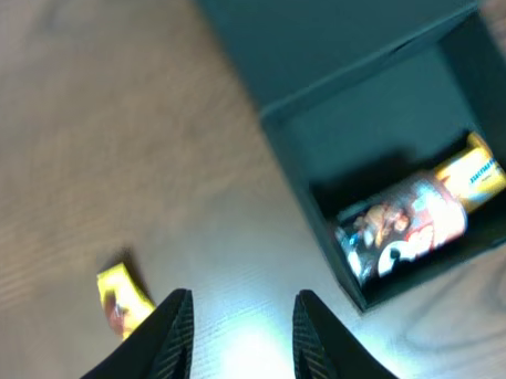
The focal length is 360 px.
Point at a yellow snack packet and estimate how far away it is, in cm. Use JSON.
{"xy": [473, 176], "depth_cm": 33.4}
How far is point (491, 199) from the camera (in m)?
0.34
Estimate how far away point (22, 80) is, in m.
0.39
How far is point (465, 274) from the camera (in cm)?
36.1
